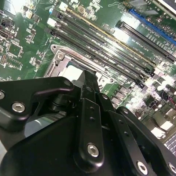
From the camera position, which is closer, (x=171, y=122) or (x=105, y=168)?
(x=105, y=168)

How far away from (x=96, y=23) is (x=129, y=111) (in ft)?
0.390

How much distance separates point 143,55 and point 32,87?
0.168 m

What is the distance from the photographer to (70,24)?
17.8cm

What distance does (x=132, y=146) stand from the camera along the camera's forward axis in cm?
7.9

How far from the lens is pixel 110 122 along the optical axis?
0.096 m

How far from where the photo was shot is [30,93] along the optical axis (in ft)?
0.268

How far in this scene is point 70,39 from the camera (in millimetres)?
187

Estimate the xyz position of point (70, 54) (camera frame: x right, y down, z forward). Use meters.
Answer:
(-0.024, -0.045, 0.196)

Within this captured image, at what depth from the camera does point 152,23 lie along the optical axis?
173 mm

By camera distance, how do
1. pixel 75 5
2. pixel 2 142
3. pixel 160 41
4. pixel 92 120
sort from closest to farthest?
pixel 2 142, pixel 92 120, pixel 75 5, pixel 160 41

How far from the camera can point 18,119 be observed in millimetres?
65

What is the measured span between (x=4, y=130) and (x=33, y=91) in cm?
2.7

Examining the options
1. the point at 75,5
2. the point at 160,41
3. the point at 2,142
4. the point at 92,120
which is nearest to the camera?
the point at 2,142

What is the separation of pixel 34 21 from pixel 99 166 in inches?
7.04

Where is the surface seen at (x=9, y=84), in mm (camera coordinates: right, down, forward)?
(-44, -2, 79)

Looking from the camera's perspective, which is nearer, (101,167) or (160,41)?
(101,167)

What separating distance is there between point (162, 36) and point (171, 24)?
67mm

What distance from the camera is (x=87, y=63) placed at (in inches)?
8.03

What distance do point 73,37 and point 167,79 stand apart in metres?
0.152

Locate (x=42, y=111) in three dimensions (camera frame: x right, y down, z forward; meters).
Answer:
(-0.033, 0.017, 0.103)

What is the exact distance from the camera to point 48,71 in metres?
0.203

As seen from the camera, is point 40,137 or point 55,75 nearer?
point 40,137
